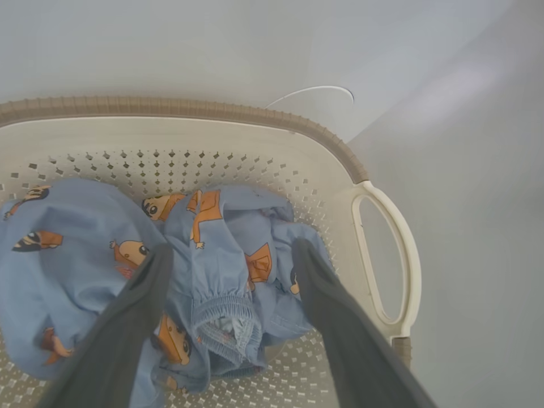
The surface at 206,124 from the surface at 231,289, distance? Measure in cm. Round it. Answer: About 12 centimetres
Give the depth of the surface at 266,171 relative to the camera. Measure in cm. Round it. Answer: About 26 centimetres
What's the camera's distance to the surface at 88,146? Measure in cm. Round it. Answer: About 19 centimetres
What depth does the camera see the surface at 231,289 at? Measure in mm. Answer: About 197 millimetres
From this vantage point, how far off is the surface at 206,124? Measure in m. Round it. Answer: About 0.20 metres
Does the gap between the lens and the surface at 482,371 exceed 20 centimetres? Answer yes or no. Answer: Yes
